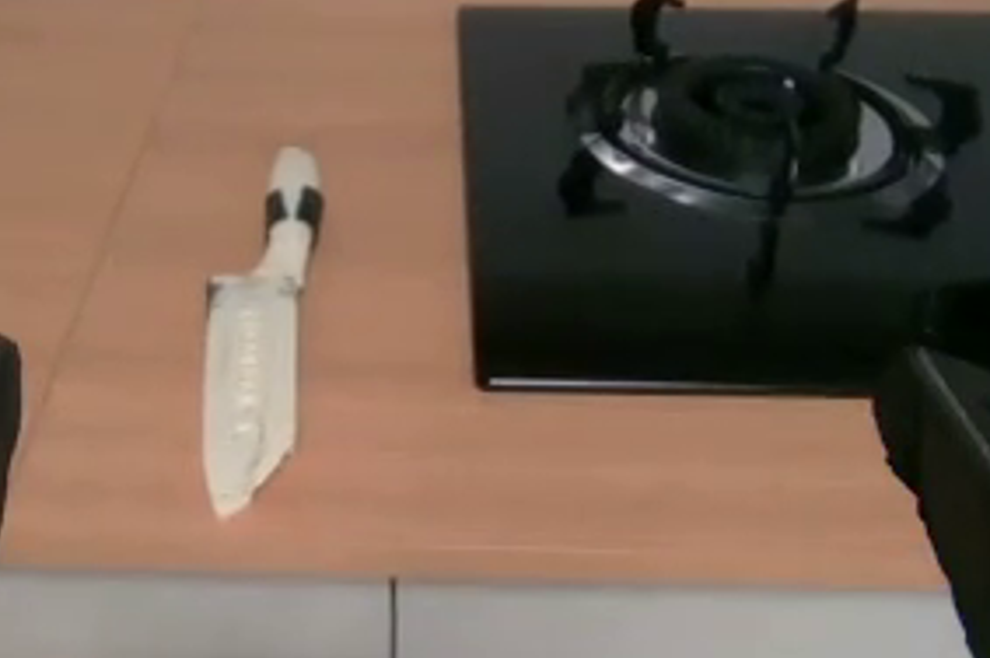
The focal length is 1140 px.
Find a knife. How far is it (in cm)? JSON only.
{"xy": [250, 299], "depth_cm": 53.4}
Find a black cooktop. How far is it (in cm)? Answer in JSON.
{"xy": [669, 281], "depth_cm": 55.6}
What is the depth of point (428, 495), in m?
0.456
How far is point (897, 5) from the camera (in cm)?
81.3
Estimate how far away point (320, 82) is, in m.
0.732
